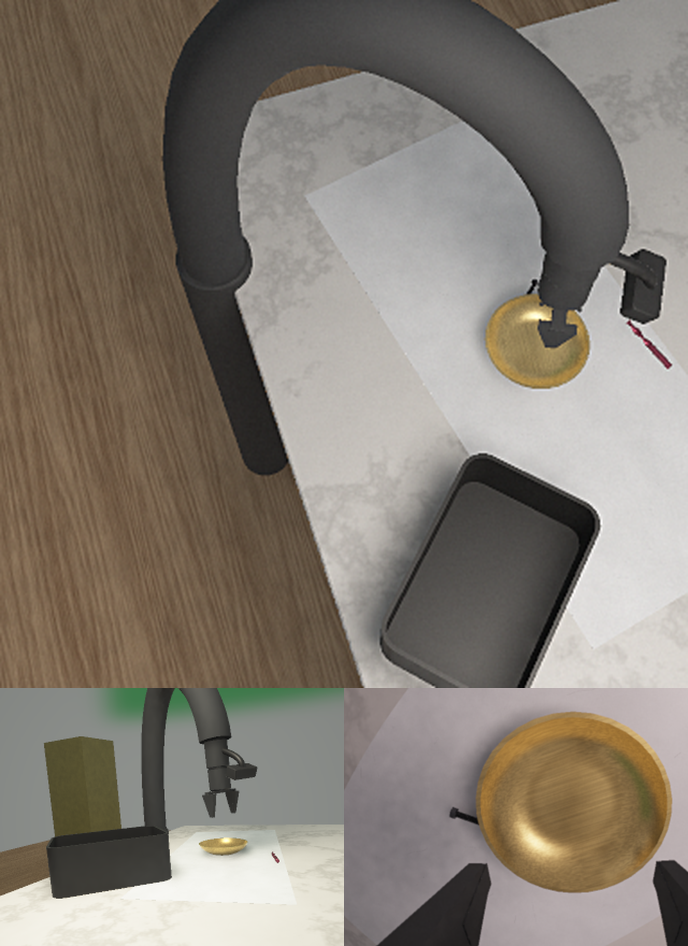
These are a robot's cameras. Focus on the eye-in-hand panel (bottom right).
> From the camera, how far is the bolt @ (x=463, y=816)?
203 millimetres, roughly.
> For the spot at (x=507, y=800) and the spot at (x=652, y=928), which is farther from the camera?
The spot at (x=652, y=928) is further.
> depth from camera for the spot at (x=435, y=717)
Estimated at 182 millimetres.
> Depth estimate for the bowl @ (x=574, y=802), please.
Looks like 184 millimetres.
